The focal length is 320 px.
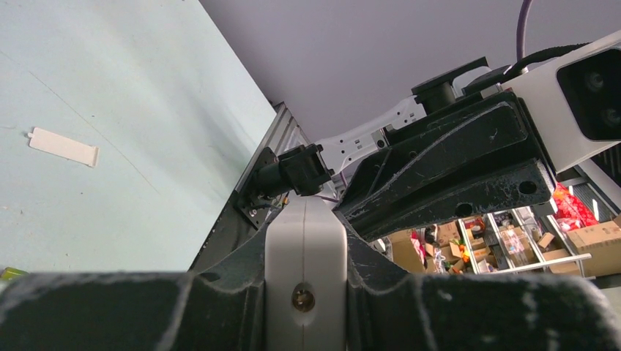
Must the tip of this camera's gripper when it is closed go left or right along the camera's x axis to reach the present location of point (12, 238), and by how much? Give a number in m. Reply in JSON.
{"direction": "left", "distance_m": 0.264}

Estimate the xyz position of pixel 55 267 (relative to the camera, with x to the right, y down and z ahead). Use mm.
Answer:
(-243, 86, 294)

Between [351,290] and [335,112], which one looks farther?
[335,112]

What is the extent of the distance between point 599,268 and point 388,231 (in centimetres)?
434.4

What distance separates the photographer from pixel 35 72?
34.0cm

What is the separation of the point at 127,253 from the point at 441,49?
0.729m

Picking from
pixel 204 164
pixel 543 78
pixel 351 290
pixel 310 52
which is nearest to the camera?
pixel 351 290

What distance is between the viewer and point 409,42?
71.8cm

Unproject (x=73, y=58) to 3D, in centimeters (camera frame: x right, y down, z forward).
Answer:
(-29.4, -14.5, 38.3)

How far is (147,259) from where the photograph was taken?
37.4 cm

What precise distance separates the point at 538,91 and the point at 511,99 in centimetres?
1.8

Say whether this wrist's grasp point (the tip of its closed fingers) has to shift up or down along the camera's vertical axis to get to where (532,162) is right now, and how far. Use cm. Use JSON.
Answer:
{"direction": "up", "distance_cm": 2.6}

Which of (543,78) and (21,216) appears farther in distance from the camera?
(21,216)

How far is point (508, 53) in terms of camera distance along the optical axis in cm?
70.1

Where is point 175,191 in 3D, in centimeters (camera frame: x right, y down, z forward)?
(-19.6, 2.3, 44.7)

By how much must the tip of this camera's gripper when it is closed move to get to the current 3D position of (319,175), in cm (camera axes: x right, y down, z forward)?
(1.3, -2.0, 39.6)

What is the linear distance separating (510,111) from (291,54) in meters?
0.687

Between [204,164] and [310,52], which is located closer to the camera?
[204,164]

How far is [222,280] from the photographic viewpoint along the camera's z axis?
0.070m

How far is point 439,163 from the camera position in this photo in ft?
0.559

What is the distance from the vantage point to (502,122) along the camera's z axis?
0.518ft

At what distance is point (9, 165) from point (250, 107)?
1.518 ft

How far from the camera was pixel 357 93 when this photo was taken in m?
0.808

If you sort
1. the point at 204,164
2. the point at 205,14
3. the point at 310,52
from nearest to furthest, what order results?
the point at 204,164, the point at 205,14, the point at 310,52

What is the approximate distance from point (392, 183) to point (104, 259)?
323 mm

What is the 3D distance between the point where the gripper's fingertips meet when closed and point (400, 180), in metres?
0.058

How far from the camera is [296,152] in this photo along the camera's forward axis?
0.551 metres
